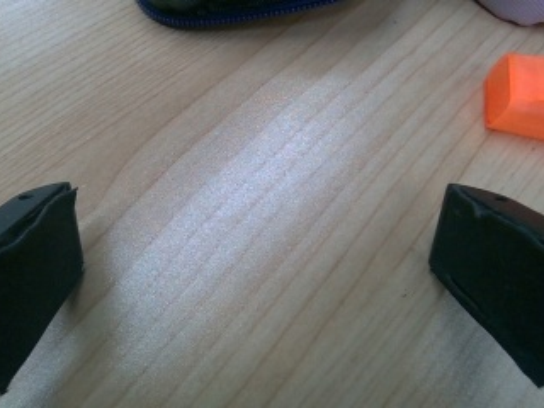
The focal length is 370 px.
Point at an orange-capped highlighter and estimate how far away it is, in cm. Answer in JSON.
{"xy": [539, 87], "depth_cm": 10.4}
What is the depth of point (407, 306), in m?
0.094
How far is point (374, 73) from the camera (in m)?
0.123
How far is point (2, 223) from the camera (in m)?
0.066
